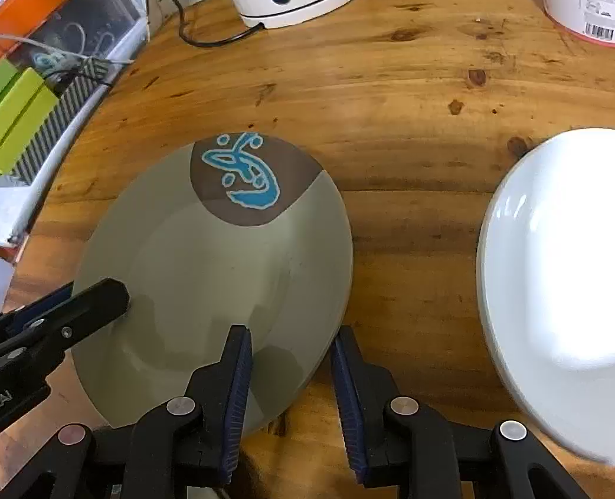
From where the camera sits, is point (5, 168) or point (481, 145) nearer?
point (481, 145)

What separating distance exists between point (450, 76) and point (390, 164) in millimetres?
86

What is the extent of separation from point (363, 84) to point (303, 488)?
0.796ft

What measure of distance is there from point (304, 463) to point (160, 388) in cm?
7.1

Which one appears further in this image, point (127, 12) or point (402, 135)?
point (127, 12)

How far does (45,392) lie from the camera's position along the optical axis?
0.096 metres

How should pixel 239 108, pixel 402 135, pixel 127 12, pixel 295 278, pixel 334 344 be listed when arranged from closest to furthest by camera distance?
1. pixel 334 344
2. pixel 295 278
3. pixel 402 135
4. pixel 239 108
5. pixel 127 12

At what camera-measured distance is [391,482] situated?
67 millimetres

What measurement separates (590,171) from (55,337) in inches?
8.34

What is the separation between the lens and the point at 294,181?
0.483ft

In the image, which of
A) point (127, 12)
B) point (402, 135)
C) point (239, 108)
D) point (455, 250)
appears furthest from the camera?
point (127, 12)

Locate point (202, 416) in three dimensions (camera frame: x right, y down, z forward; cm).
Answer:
(-2.4, 3.9, 7.5)

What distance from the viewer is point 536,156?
10.0cm

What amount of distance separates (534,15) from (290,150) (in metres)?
0.260

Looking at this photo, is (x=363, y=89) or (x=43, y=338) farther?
(x=363, y=89)

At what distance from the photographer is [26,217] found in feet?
1.210

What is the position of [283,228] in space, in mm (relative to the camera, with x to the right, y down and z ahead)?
(-10, -8, 145)

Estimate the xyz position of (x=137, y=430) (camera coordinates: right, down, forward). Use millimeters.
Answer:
(-36, 39, 64)

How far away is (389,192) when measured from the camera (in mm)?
187

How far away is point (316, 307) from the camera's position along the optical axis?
0.122m

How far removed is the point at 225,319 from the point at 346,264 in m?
0.055

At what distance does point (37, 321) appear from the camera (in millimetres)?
118

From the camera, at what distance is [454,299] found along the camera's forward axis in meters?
0.151
